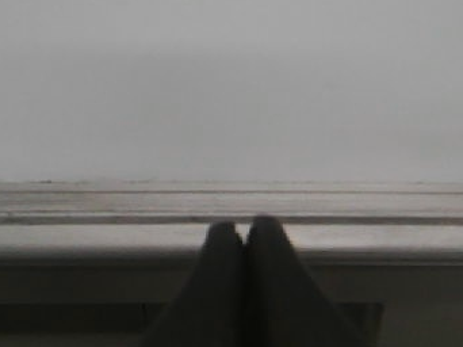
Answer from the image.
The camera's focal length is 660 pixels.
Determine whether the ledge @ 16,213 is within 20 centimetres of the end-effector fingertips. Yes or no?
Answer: Yes.
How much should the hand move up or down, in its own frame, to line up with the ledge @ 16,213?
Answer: 2.0 centimetres down.
